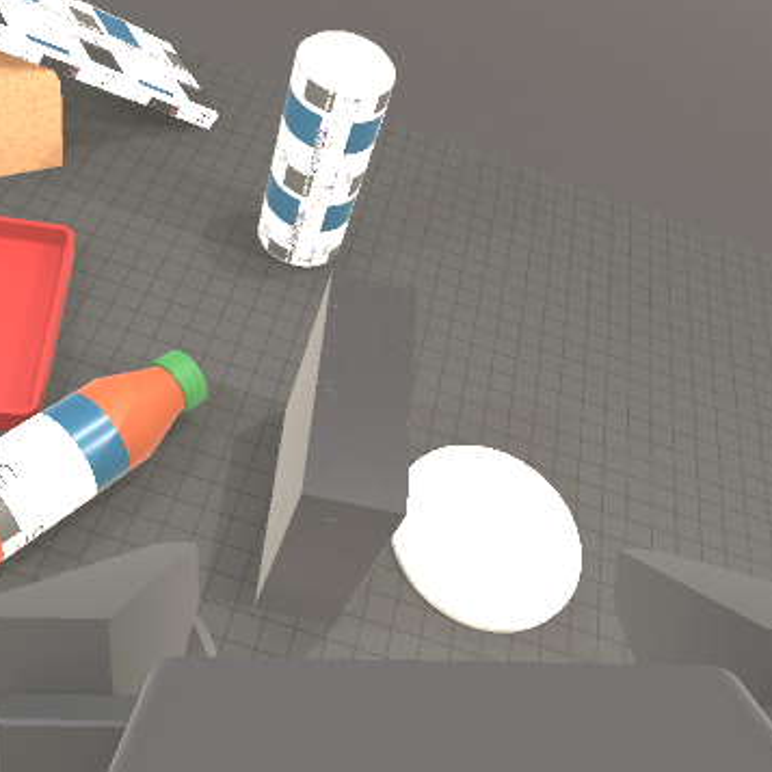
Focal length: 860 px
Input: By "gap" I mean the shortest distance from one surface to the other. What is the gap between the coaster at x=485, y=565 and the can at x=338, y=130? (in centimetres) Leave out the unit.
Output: 14.2
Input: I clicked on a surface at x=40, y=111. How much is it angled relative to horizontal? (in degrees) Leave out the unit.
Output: 90
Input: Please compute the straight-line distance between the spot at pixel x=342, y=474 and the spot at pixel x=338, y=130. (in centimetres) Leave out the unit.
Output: 20.8
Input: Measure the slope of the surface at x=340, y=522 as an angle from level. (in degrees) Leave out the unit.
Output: 90
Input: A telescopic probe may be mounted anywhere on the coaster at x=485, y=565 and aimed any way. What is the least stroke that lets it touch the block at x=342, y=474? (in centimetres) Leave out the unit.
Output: 2.1
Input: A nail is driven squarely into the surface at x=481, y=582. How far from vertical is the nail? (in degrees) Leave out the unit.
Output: 0
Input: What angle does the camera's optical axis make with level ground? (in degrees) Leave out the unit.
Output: 51
